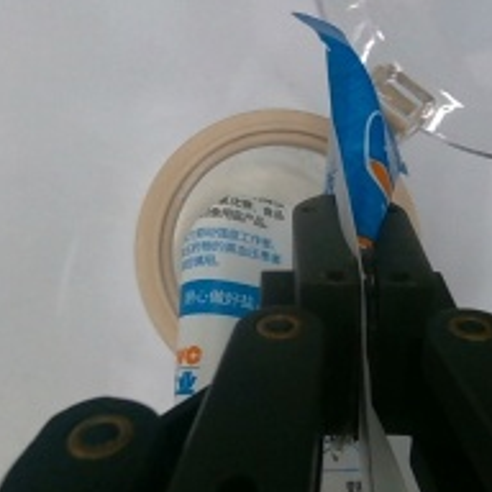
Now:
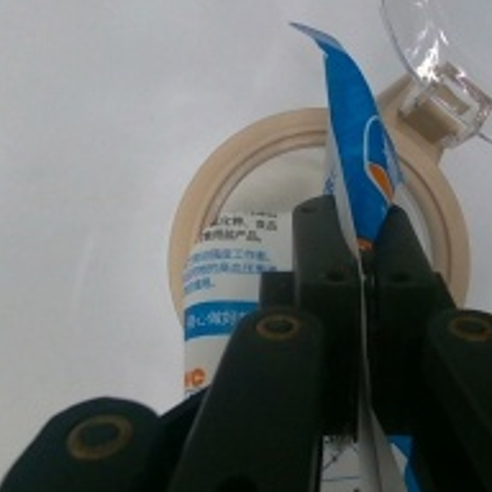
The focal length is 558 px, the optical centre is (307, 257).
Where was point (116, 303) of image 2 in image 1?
[103, 303]
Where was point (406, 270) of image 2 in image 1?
on the gripper
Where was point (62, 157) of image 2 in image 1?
[52, 166]
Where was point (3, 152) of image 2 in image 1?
out of view
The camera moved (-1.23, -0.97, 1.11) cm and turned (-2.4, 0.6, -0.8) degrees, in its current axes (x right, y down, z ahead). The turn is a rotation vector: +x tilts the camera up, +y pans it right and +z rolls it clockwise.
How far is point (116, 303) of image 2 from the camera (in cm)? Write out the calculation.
Same point in image 1: (103, 303)
Lens distortion: small
Without the rotation = (103, 303) rotated by (2.4, -0.6, 0.8) degrees = (96, 277)
Parallax in y = 277 - 303 = -26 px
Pixels from centre = 277 - 257 = 20 px
Depth = (focal length * move down - pixels from centre * move ahead) / parallax = (558 * (-0.97) - 20 * 1.11) / (-26) = (-541.26 - 22.2) / (-26) = -563.46 / (-26) = 21.7 cm
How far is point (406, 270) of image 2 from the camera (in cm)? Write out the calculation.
Same point in image 1: it moves with the camera, so can't triangulate
Estimated depth ≈ 9.2 cm
